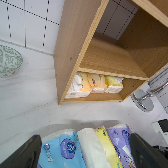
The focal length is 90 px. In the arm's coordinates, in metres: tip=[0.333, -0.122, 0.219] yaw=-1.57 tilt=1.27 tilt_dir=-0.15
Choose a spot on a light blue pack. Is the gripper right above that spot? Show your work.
Light blue pack: at (61, 148)
Spot straight below the gripper: (51, 160)
Error right in the picture ≈ 0.019 m
Error up in the picture ≈ 0.023 m
Picture right, in the arm's axes = (cos(yaw), sin(yaw)) = (cos(-1.57), sin(-1.57)) = (0.001, -1.000)
Picture up, in the arm's axes = (-sin(yaw), cos(yaw)) = (1.000, 0.001)
Move = error right · picture right + error up · picture up = 0.019 · (0.001, -1.000) + 0.023 · (1.000, 0.001) = (0.023, -0.019) m
Target = tip + move = (0.333, -0.122) + (0.023, -0.019) = (0.356, -0.141) m
Distance to move = √(0.023² + (-0.019)²) = 0.030 m
Lined up (within 0.02 m)? 0.030 ≥ 0.02, so no
